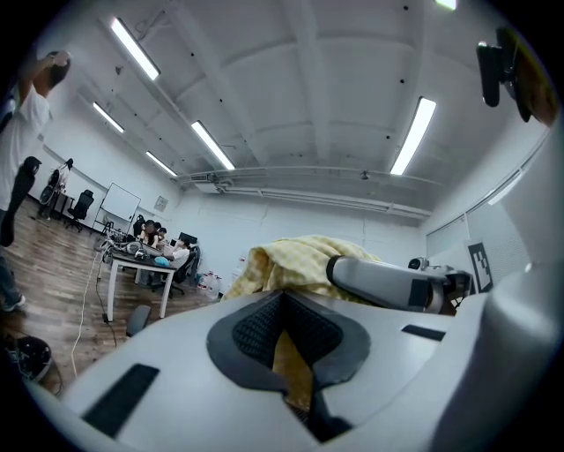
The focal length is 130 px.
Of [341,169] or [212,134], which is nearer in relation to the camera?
[341,169]

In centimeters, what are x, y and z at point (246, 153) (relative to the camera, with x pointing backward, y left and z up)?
(-307.8, 88.9, 183.0)

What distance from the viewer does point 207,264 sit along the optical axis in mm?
3182

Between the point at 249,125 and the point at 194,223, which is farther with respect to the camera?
the point at 194,223

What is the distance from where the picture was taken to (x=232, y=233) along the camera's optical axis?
11.097 feet

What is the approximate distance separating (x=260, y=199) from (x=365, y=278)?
12.011ft

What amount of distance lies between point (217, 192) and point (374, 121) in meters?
4.331

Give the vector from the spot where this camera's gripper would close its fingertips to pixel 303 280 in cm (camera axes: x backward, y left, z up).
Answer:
(1.1, -0.9, 1.0)

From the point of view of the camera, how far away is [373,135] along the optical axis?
1.917m

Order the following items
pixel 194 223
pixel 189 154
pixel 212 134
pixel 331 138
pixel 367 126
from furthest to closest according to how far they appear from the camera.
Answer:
pixel 194 223 > pixel 189 154 > pixel 212 134 > pixel 331 138 > pixel 367 126

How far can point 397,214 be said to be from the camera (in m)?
2.232

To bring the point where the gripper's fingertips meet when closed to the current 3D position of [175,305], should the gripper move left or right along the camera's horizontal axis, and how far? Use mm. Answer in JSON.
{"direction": "left", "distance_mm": 1766}

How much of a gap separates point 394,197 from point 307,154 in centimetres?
221.2

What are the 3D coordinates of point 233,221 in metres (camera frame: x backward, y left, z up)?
(-3.531, 1.327, 0.115)

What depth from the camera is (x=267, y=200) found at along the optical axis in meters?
3.516

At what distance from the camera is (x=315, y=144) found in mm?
2497

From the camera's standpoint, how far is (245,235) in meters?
3.263

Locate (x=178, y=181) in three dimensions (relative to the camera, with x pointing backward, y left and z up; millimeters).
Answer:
(-4104, 3831, 1636)

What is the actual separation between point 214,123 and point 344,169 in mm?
2848

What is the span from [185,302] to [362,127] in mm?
4516

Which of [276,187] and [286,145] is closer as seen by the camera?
[286,145]

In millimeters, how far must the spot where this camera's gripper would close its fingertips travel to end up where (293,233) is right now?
2876

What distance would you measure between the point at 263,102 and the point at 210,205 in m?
3.305

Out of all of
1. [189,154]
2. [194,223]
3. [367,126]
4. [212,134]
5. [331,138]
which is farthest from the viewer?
[194,223]

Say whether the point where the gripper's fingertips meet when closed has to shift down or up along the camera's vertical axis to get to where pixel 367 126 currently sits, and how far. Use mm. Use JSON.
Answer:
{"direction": "up", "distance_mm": 1818}

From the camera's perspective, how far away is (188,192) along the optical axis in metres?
4.618

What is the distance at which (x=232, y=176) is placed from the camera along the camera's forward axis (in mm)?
3524
